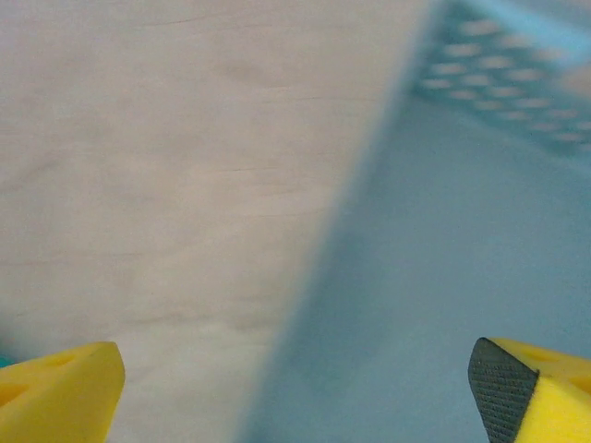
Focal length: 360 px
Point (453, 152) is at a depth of 8.4 inches.
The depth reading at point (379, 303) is 8.4 inches.
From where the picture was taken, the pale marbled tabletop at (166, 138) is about 8.8 inches away.
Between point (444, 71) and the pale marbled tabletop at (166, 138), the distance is 6.8 inches.
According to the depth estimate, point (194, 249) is 8.6 inches from the camera.
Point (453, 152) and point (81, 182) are 8.9 inches apart.
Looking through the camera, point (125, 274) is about 8.6 inches away.
